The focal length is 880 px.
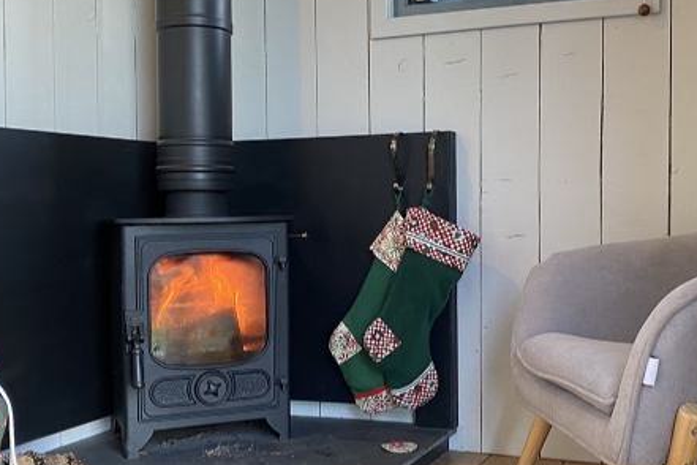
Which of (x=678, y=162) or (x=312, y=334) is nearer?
(x=678, y=162)

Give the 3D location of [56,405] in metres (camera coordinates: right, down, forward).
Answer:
(-0.76, 0.45, 2.36)

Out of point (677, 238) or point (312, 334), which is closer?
point (677, 238)

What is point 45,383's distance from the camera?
7.63 feet

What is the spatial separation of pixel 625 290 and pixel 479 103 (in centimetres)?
80

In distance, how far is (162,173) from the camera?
244cm

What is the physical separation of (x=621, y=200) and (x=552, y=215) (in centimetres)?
20

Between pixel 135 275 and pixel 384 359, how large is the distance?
2.38ft

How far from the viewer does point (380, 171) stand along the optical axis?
2637mm

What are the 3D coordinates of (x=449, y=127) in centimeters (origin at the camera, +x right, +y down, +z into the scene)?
(30, -31, 262)

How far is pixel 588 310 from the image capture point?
2.01m

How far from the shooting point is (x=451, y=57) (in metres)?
2.61

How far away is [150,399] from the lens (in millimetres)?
2292

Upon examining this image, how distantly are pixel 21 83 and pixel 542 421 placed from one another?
1575mm

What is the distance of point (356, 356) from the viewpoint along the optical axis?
2587mm

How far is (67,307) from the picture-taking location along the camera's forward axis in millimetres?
2387

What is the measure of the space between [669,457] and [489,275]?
1192mm

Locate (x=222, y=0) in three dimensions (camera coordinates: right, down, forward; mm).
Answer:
(-342, -632, 2443)

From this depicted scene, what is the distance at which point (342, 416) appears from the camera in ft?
8.96

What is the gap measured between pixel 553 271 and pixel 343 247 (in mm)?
839
